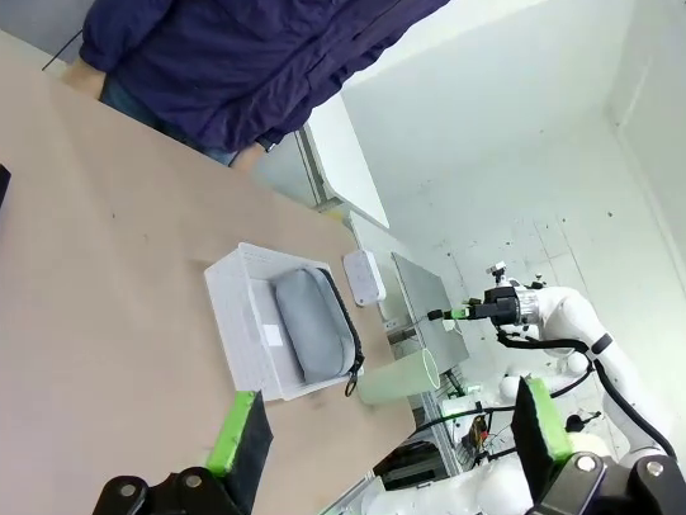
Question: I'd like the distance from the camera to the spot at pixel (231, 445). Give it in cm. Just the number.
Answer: 11.2

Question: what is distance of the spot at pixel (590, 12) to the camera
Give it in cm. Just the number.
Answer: 197.9

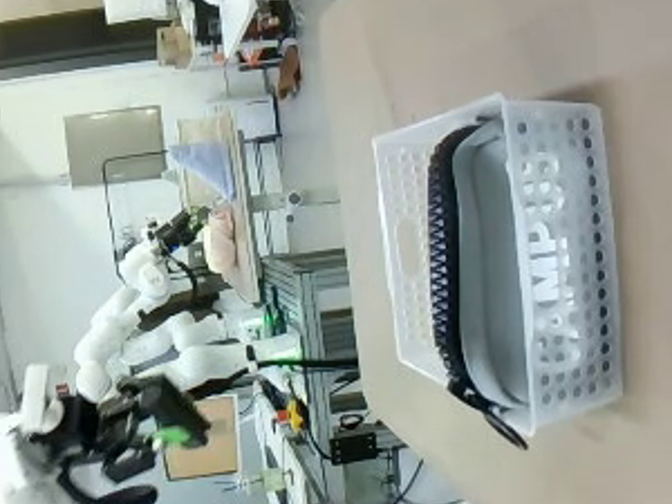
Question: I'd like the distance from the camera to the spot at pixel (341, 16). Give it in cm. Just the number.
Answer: 105.7

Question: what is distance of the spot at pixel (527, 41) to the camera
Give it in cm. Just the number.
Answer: 58.1

